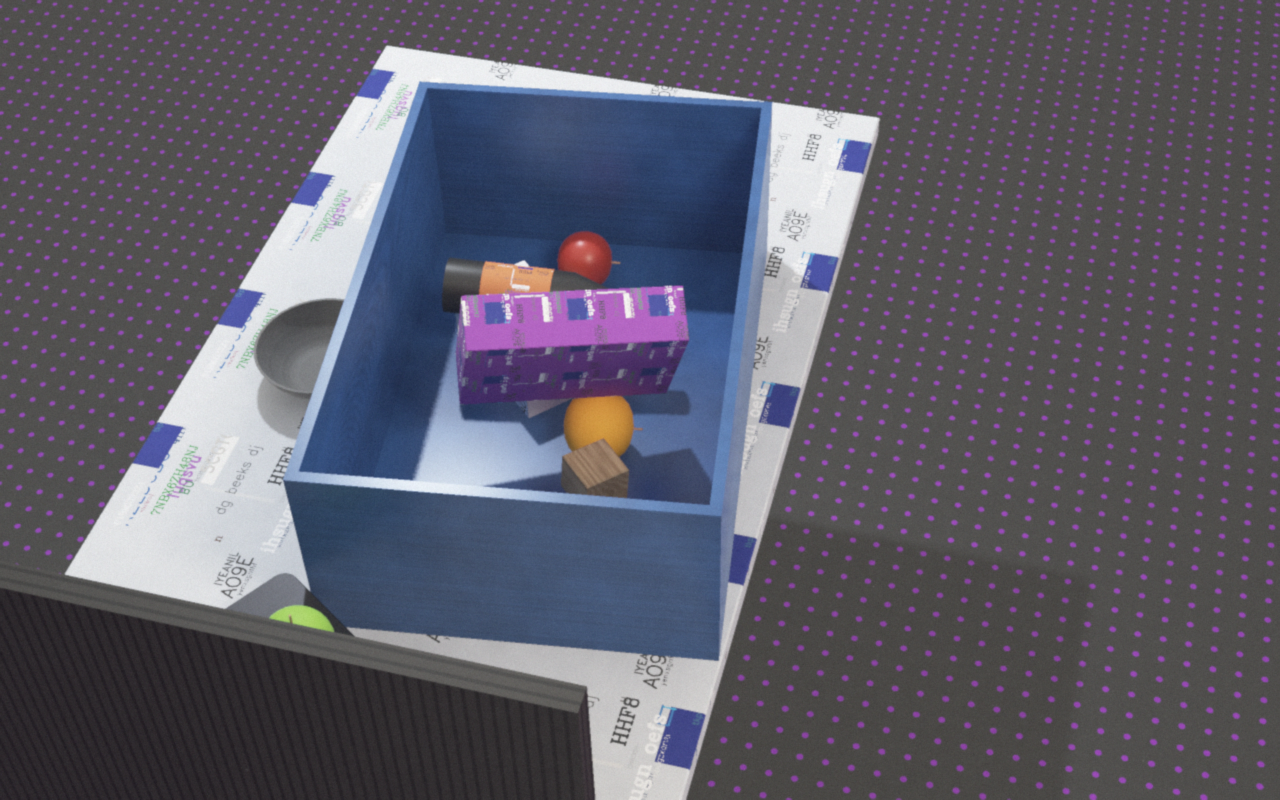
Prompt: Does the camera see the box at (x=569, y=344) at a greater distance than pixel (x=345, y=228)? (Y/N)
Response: N

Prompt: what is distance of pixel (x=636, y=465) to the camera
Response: ~6.4 feet

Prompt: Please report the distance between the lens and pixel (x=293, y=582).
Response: ~5.8 feet

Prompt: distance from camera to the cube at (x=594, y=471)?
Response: ~5.9 feet

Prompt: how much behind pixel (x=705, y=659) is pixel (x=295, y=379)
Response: ~0.9 feet

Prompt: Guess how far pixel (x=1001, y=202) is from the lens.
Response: ~10.9 feet

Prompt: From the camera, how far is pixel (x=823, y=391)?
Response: ~9.9 feet

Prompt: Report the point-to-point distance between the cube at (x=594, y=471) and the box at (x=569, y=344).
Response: ~0.4 feet

